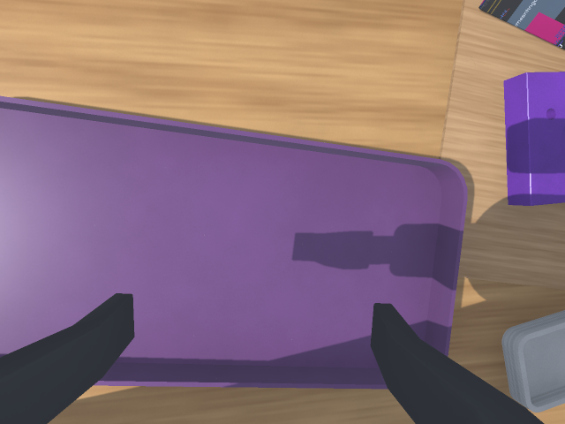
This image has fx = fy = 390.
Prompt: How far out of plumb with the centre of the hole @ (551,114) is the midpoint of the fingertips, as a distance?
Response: 228 mm

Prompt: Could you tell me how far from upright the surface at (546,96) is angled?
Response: 90°

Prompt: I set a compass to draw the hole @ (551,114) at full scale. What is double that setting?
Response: 8 mm

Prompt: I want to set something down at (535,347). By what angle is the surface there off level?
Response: 0°

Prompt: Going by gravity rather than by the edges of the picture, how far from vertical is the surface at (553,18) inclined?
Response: 47°

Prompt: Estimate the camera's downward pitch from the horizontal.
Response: 78°

